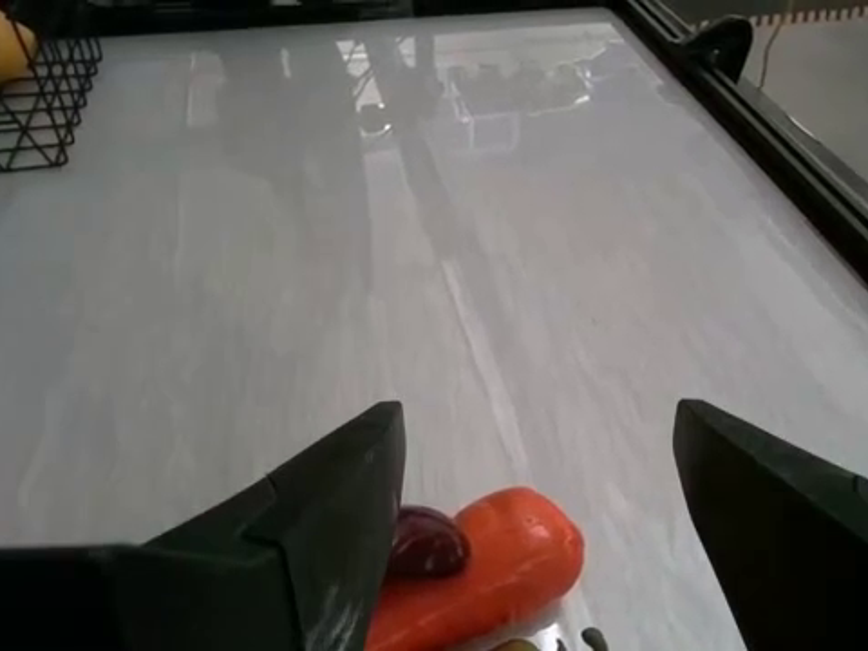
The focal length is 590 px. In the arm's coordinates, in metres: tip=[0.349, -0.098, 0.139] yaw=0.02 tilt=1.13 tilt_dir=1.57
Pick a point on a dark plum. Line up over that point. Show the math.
Dark plum: pixel (427, 539)
Spot straight below the gripper: (503, 635)
Gap right in the image ~ -0.026 m
Gap up in the image ~ 0.019 m
Image right, in the arm's axes = (cos(yaw), sin(yaw)) = (cos(0.02), sin(0.02)) = (1.000, 0.020)
Image up, in the arm's axes = (-sin(yaw), cos(yaw)) = (-0.020, 1.000)
Move = gap right * image right + gap up * image up = -0.026 * (1.000, 0.020) + 0.019 * (-0.020, 1.000) = (-0.026, 0.018) m
New position = tip + move = (0.349, -0.098) + (-0.026, 0.018) = (0.323, -0.080) m
Length of the move = sqrt((-0.026)**2 + 0.018**2) = 0.032 m
Lined up to begin with (within 0.02 m)? 0.032 >= 0.02, so no
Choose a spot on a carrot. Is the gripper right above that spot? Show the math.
Carrot: pixel (489, 554)
Spot straight below the gripper: (503, 635)
Gap right in the image ~ -0.006 m
Gap up in the image ~ 0.020 m
Image right, in the arm's axes = (cos(yaw), sin(yaw)) = (cos(0.02), sin(0.02)) = (1.000, 0.020)
Image up, in the arm's axes = (-sin(yaw), cos(yaw)) = (-0.020, 1.000)
Move = gap right * image right + gap up * image up = -0.006 * (1.000, 0.020) + 0.020 * (-0.020, 1.000) = (-0.006, 0.020) m
New position = tip + move = (0.349, -0.098) + (-0.006, 0.020) = (0.343, -0.078) m
Length of the move = sqrt((-0.006)**2 + 0.020**2) = 0.021 m
Lined up (within 0.02 m)? 0.021 >= 0.02, so no
